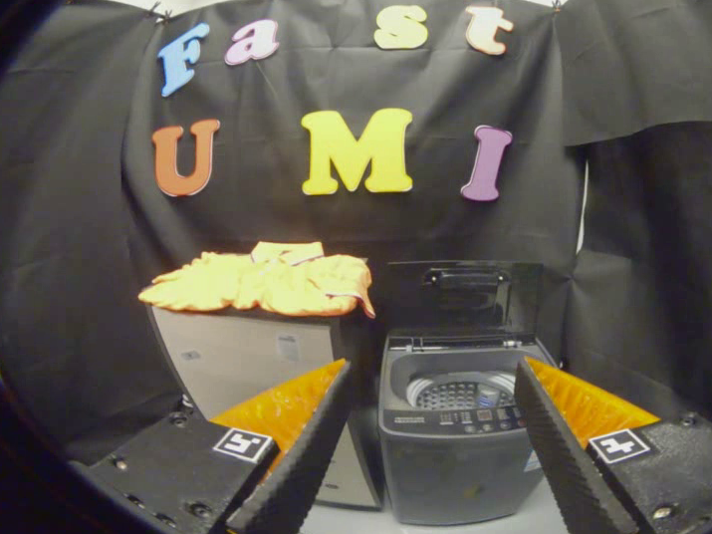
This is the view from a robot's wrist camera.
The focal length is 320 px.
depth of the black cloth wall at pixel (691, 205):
417 mm
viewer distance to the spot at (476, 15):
742 mm
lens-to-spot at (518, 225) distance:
956 mm
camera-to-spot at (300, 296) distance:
440 mm
